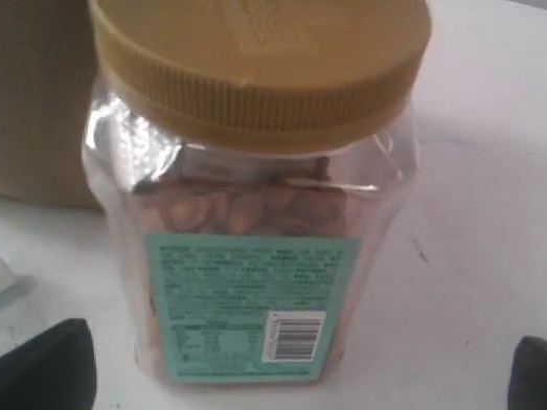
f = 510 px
[INFO] left-right and up-down from the tool axis to the jar seen at (233, 272): 2.1 cm left; 0.6 cm up
[INFO] gripper advance to level with the jar seen at (233, 272): 3.9 cm
[INFO] TCP to the mustard lid seen at (250, 75) along tool axis: 1.8 cm
